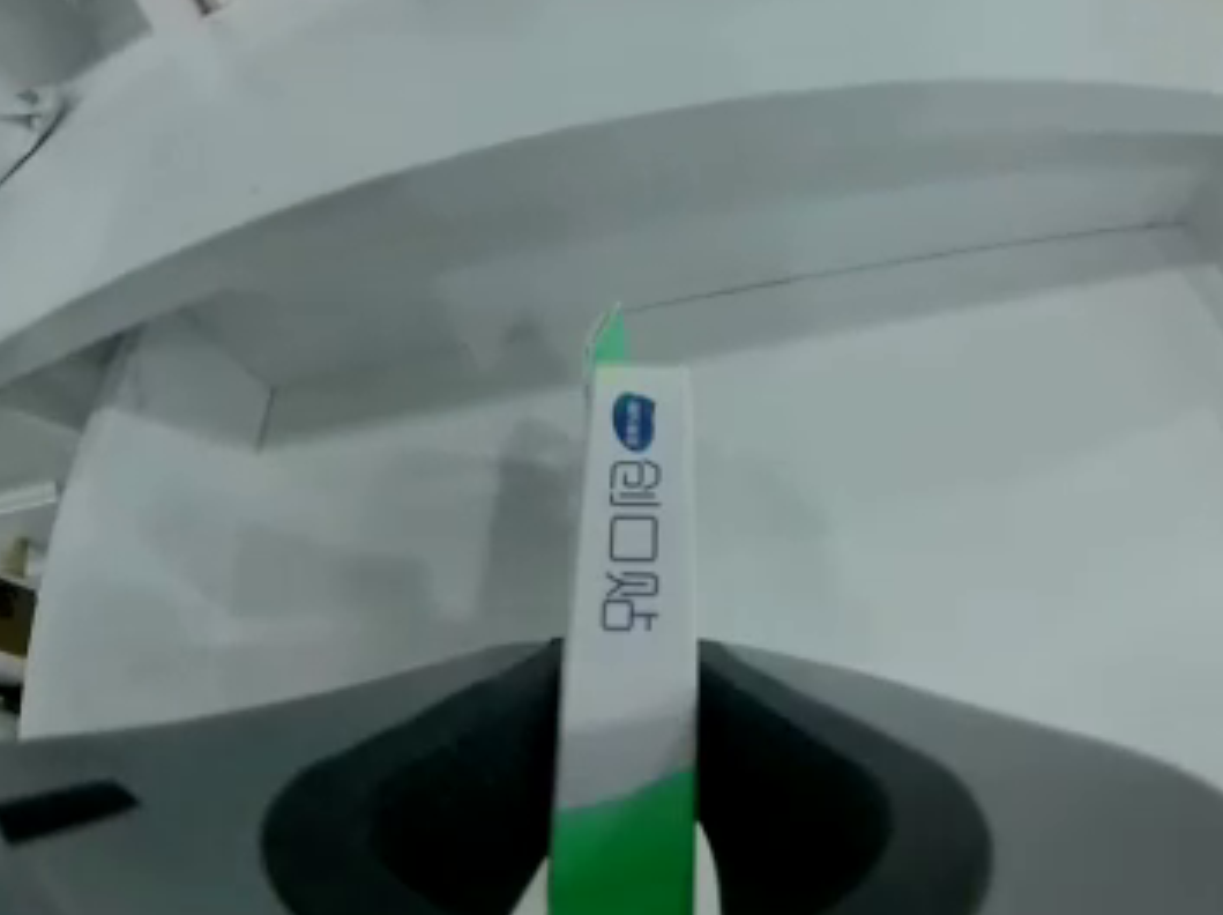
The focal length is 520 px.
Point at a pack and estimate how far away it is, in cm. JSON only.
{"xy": [632, 570], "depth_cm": 9.8}
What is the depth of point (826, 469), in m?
0.18
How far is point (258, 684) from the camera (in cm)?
16.6
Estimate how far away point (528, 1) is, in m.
0.15
